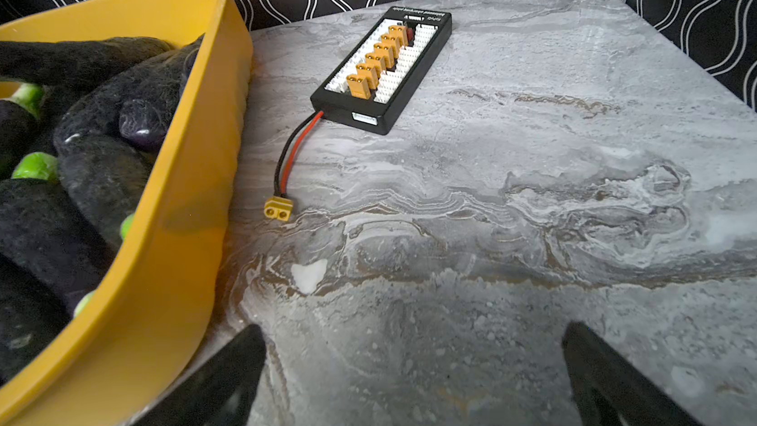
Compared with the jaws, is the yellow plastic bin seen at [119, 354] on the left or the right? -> Left.
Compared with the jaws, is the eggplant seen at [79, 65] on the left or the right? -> Left.
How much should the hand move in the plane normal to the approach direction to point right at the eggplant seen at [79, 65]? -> Left by 266 millimetres / up by 49 millimetres.
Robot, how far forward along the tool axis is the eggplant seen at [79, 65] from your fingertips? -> 180 millimetres.
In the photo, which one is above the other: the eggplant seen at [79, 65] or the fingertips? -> The eggplant seen at [79, 65].
